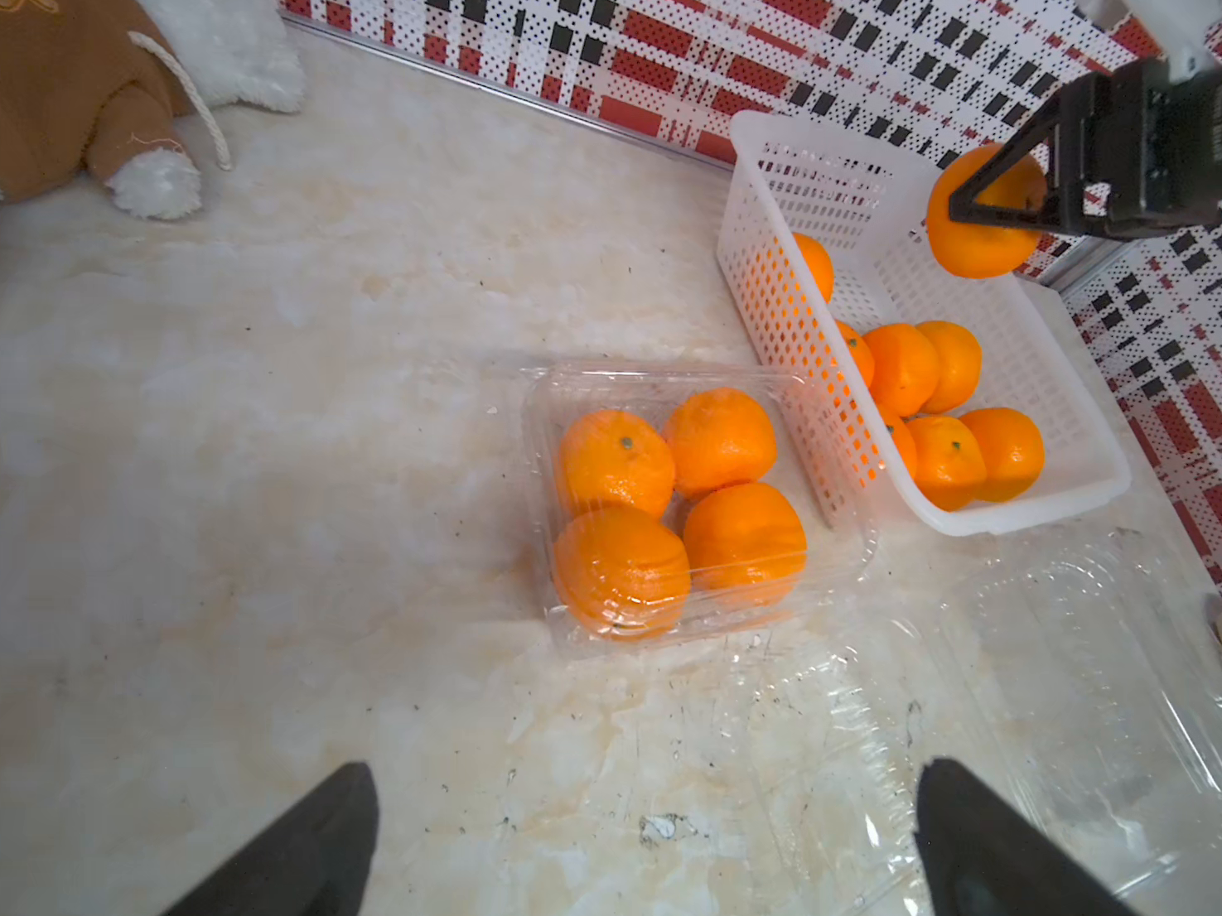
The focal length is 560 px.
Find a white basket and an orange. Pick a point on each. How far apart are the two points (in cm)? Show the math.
White basket: pixel (828, 184), depth ≈ 51.9 cm
Orange: pixel (1004, 429), depth ≈ 44.7 cm
Offset across the image ≈ 24.8 cm
Depth offset = 51.9 - 44.7 = 7.2 cm
Distance = √(offset across the image² + depth offset²) = √(24.8² + 7.2²) = 25.8 cm
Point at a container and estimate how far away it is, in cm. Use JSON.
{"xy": [573, 391], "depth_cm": 39.2}
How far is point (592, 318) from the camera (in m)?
0.43
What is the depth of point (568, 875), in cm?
26.5
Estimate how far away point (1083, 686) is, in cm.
45.8
